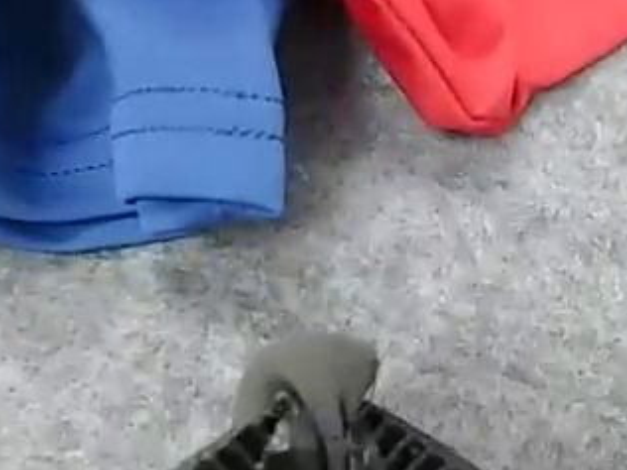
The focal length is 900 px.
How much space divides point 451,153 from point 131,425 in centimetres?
8.5

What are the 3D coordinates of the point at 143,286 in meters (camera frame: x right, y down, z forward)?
(-0.033, 0.010, 0.179)

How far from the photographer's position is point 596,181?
0.623 ft

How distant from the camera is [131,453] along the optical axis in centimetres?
16.7

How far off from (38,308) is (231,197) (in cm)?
5.0

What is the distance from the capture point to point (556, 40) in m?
0.198

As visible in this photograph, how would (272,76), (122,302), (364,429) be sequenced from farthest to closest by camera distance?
1. (122,302)
2. (272,76)
3. (364,429)

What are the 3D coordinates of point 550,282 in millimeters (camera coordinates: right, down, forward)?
(48, 10, 181)

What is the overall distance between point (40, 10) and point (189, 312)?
2.59 inches

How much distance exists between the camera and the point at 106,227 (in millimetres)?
178

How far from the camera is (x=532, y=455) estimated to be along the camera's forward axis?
0.554 ft

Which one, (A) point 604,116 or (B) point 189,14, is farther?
(A) point 604,116

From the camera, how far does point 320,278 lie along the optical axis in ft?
0.592

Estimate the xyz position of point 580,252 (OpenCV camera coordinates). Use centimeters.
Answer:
(5.5, 0.4, 18.4)

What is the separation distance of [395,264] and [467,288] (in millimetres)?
15

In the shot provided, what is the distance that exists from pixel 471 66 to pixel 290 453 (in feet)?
0.295

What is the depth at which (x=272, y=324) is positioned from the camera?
0.177 meters

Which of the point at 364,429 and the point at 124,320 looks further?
the point at 124,320

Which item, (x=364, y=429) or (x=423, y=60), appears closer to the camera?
(x=364, y=429)

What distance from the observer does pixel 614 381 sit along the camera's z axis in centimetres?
17.4

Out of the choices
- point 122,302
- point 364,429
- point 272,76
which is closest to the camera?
point 364,429

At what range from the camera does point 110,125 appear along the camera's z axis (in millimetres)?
177
